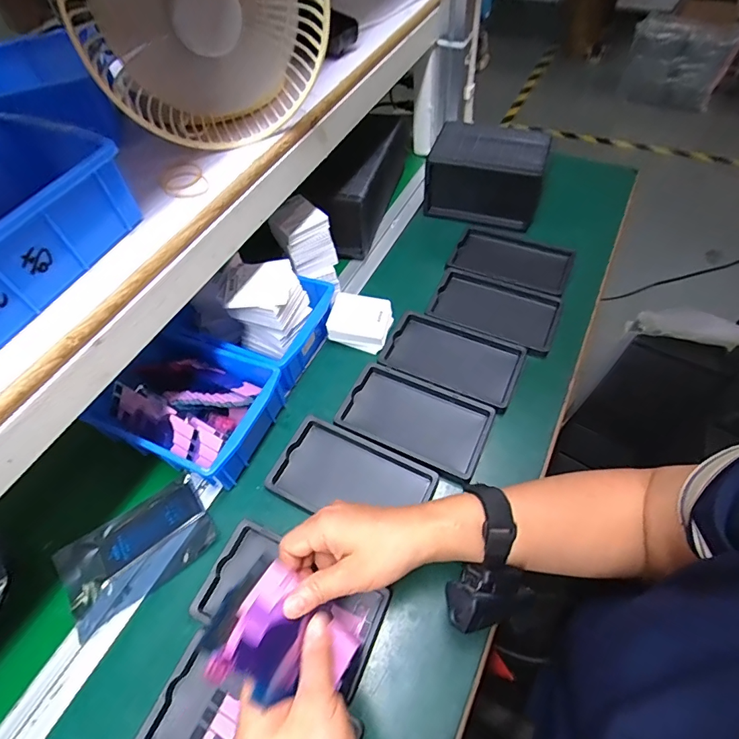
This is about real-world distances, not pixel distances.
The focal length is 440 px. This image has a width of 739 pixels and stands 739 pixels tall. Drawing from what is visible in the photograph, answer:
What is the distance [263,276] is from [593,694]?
0.45 metres

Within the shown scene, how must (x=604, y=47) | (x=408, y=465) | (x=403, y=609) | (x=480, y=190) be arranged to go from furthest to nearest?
(x=604, y=47), (x=480, y=190), (x=408, y=465), (x=403, y=609)

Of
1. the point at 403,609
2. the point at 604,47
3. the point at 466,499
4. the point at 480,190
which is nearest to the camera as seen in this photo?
the point at 466,499

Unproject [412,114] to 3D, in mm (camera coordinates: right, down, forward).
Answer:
(72, -425, 734)

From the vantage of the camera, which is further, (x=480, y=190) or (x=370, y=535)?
(x=480, y=190)

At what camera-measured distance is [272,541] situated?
1.403ft

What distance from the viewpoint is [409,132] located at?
745 mm

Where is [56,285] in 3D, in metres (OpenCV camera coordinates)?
(-0.224, -0.060, 0.316)

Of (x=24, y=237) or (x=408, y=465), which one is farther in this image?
(x=408, y=465)

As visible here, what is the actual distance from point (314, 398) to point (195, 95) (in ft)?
1.07

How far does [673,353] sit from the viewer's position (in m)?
0.81

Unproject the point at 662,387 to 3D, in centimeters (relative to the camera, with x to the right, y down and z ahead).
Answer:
(51.4, 3.1, 77.3)

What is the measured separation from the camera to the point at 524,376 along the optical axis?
1.791 ft

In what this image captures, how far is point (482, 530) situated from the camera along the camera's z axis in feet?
1.10

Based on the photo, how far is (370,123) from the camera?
27.05 inches

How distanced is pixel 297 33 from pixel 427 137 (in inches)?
16.11

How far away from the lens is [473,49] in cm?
65.5

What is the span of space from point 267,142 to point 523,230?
1.293 ft

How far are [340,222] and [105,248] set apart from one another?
33.4 cm

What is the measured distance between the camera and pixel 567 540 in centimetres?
35.7

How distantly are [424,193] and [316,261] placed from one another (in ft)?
0.73

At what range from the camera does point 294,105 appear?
418mm

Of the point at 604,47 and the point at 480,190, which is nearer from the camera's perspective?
the point at 480,190
